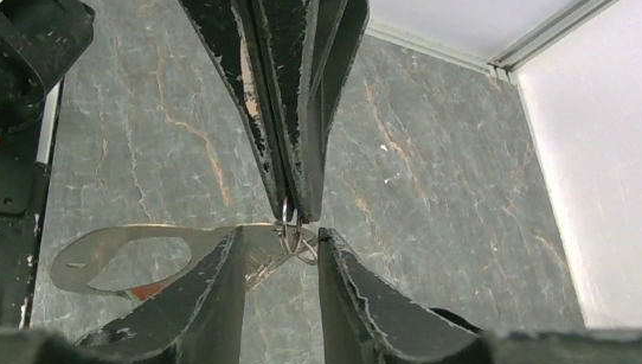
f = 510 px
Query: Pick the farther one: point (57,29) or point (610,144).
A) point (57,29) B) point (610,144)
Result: B)
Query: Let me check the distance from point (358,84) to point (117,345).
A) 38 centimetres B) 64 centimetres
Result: B)
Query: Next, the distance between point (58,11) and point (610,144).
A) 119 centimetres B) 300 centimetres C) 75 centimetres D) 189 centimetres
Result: C)
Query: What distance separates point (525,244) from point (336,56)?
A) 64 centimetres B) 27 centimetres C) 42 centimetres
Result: A)
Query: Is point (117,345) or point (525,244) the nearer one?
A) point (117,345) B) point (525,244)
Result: A)
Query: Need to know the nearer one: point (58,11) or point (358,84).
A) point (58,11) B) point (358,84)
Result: A)
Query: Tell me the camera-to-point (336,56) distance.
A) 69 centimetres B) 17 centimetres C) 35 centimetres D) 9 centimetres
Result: B)
